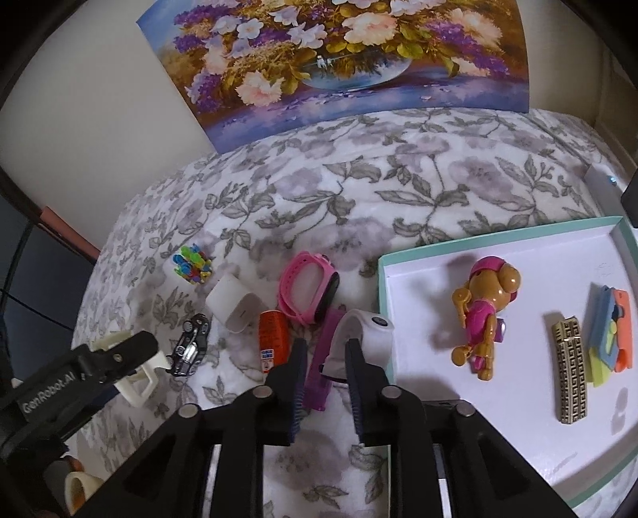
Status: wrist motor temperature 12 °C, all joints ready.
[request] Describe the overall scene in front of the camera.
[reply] Black robot gripper fingers reach over a table covered with a grey and white floral cloth. Small items such as a pink band, an orange tube and a toy car lie on the cloth, while a white tray with a teal rim holds a few more objects, including a brown toy figure. A colorful painting of flowers is at the back.
[request] How far does the camera sit from the floral blanket near (359, 191)? I need it in cm. Return JSON.
[reply] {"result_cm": 24.7}
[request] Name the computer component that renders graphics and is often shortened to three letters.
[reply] The GPU (graphics processing unit)
[request] Which is closer to where the photo was taken from, the orange tube near (271, 335) or the spot at pixel (360, 216)? Return JSON.
[reply] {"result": "orange tube near (271, 335)"}
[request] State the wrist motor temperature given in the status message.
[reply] The wrist motor temperature is 12 °C.
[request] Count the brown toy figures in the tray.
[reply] There is one brown toy figure in the tray.
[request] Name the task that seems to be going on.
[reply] Sorting small objects into a tray
[request] I'd like the distance from the camera to the teal-rimmed tray near (383, 287). I need it in cm. Return JSON.
[reply] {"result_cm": 16.8}
